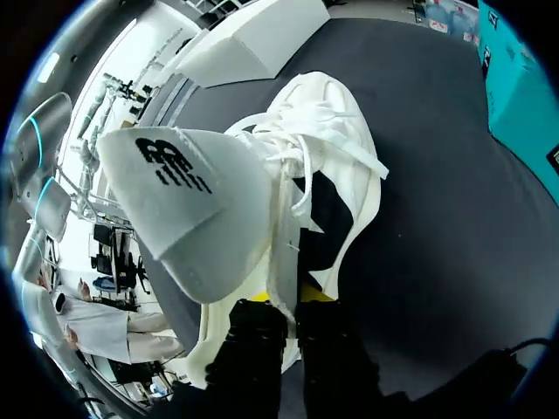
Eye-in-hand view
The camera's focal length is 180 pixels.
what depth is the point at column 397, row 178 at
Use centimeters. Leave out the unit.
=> 17.8
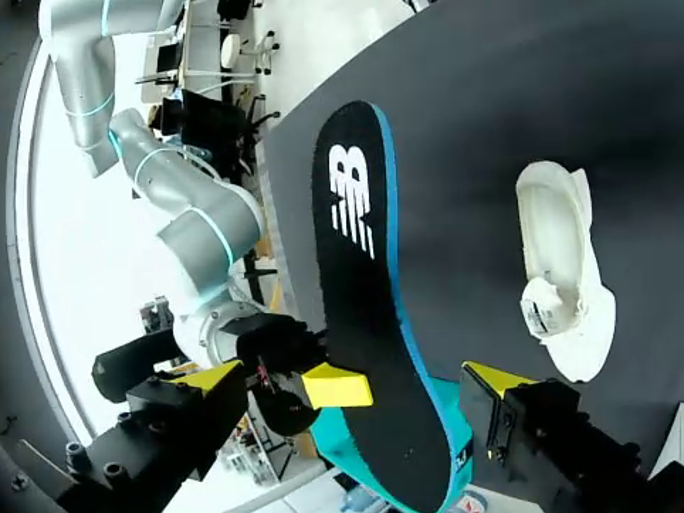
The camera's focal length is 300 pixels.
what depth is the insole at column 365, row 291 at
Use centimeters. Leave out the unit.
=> 14.4
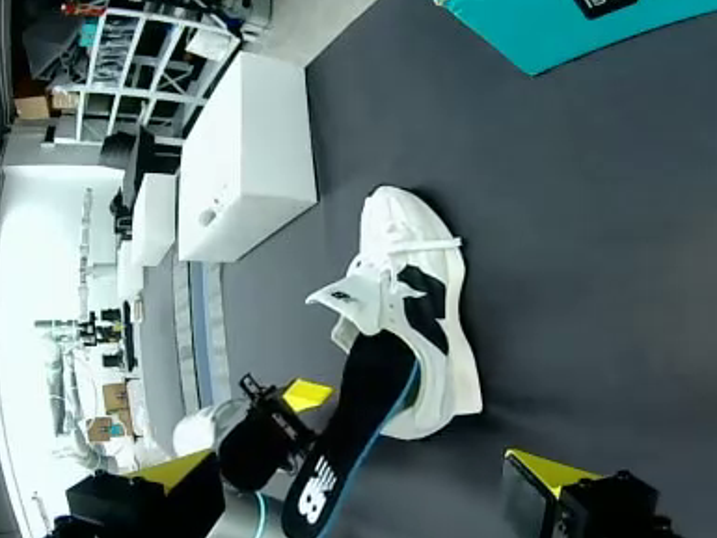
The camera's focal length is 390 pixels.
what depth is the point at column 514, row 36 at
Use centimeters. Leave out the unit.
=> 29.6
